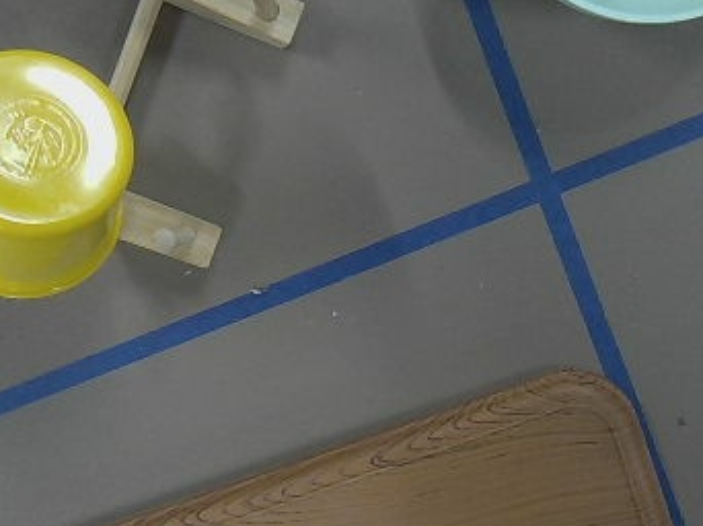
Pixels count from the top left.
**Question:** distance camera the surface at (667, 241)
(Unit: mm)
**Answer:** 424 millimetres

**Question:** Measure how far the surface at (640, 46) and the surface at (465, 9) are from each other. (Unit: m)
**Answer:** 0.079 metres

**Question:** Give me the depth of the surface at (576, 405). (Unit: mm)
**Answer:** 415 millimetres

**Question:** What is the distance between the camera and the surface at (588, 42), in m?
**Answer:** 0.420 metres

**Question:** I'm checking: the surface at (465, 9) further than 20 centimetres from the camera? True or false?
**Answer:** true

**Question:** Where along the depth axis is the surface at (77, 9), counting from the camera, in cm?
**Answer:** 42.1 centimetres

